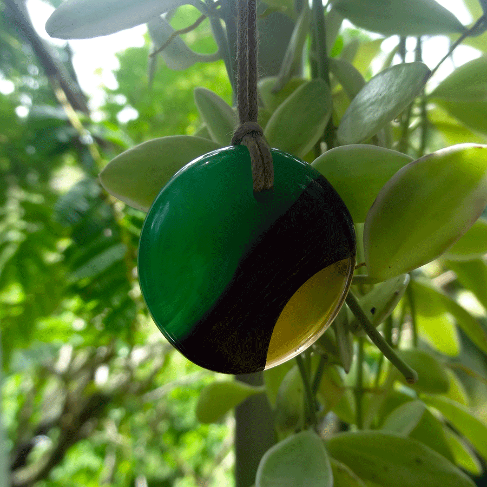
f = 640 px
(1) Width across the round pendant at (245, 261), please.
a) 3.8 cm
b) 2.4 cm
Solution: a
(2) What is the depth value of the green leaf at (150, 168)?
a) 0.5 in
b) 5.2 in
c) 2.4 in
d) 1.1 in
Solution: b
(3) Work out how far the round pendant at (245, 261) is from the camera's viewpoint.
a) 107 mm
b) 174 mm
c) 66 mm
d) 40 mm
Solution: a
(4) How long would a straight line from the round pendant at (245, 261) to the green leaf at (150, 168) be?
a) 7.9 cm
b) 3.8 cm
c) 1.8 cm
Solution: b
